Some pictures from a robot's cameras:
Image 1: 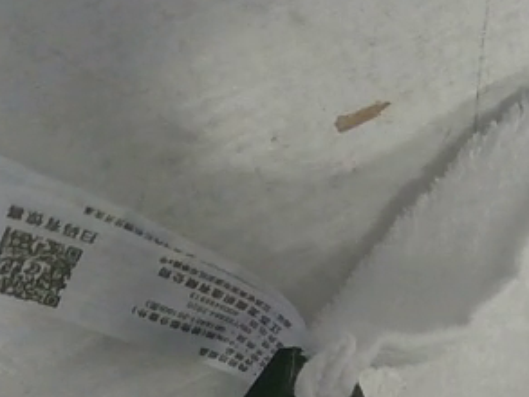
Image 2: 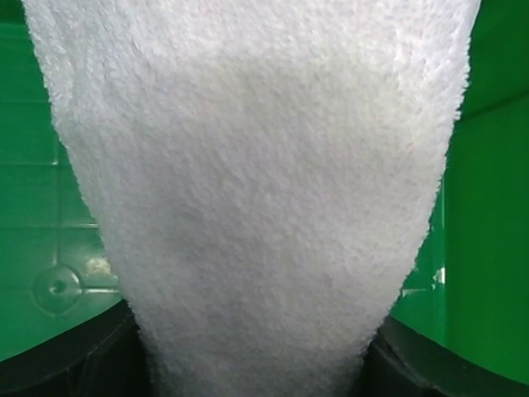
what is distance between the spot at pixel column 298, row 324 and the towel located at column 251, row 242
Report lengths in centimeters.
Around 1.8 cm
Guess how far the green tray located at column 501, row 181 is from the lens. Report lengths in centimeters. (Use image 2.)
Around 17.5 cm
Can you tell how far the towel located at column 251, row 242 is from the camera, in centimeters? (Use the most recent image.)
Around 8.0 cm
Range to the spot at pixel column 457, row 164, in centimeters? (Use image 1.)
Around 15.8 cm
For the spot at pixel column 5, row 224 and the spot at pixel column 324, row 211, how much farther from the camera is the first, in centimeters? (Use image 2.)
Around 10.9 cm
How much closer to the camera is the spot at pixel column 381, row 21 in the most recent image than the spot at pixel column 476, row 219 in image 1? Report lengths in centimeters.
8.8 cm
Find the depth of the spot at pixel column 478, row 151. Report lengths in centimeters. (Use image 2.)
Around 18.8 cm
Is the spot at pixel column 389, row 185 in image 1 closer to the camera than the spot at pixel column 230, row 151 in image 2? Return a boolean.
False
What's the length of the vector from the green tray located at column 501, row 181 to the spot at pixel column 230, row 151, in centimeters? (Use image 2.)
Around 13.7 cm
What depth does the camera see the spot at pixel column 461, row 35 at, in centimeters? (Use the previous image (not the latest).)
Around 14.8 cm
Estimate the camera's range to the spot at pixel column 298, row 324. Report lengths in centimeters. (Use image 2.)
Around 8.5 cm
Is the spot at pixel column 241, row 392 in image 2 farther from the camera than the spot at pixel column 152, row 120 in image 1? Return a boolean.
False
